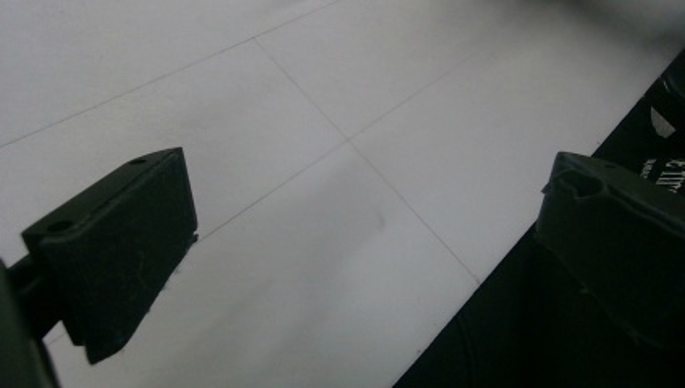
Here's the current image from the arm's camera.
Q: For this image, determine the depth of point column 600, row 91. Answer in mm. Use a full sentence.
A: The z-distance from the camera to point column 600, row 91 is 274 mm.
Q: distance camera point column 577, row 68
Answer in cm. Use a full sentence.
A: From the lens, point column 577, row 68 is about 27.9 cm away.
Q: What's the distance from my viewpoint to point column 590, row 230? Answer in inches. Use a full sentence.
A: Point column 590, row 230 has a depth from the camera of 2.7 in.
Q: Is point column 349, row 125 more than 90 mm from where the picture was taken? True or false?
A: true
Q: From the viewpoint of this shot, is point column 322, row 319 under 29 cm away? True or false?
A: true
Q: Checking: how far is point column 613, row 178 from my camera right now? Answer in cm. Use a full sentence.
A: The z-distance from the camera to point column 613, row 178 is 6.8 cm.
